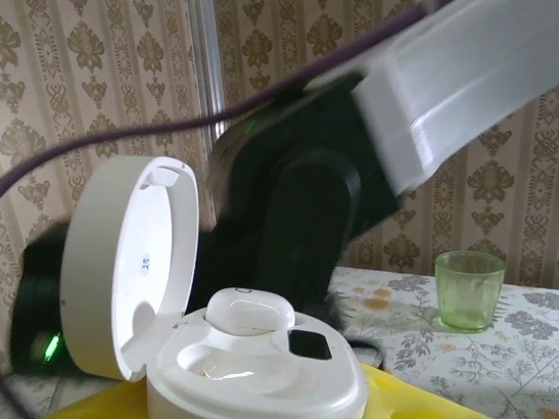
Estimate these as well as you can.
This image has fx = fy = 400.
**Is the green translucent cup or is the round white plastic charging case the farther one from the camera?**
The green translucent cup

